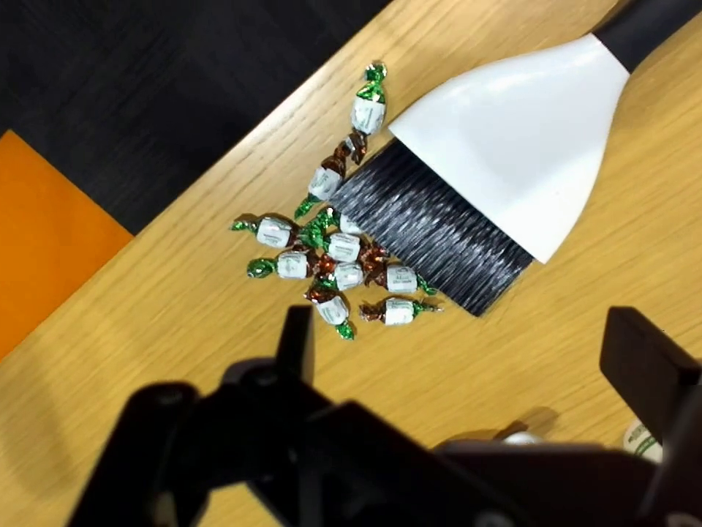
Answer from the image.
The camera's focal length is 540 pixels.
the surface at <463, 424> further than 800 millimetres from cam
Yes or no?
no
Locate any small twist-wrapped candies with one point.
<343, 248>
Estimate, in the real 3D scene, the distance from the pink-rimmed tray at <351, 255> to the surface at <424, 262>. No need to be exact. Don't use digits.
not in frame
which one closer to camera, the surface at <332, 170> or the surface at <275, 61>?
the surface at <332, 170>
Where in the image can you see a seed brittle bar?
not in view
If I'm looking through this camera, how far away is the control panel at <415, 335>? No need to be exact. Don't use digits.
not in view
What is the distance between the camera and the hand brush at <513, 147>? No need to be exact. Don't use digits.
three hundred forty-four millimetres
